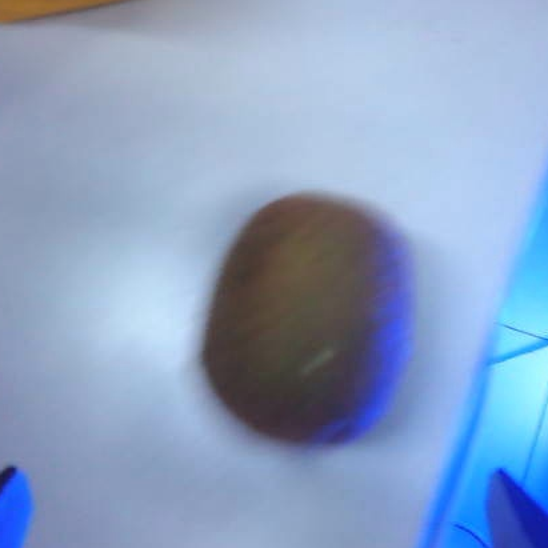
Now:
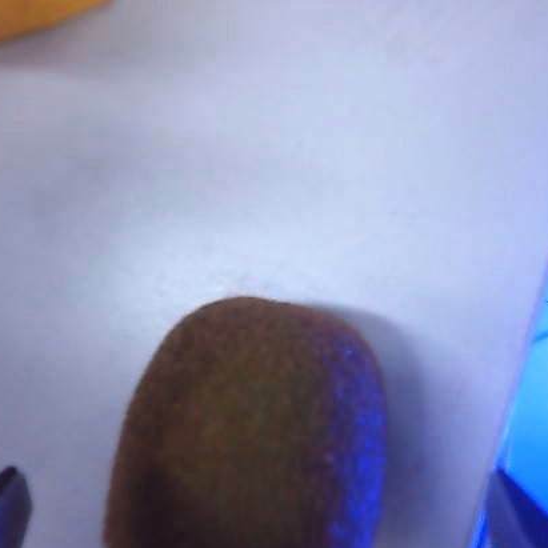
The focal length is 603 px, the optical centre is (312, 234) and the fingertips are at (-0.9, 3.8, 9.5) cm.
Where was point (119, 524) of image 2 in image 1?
[209, 347]
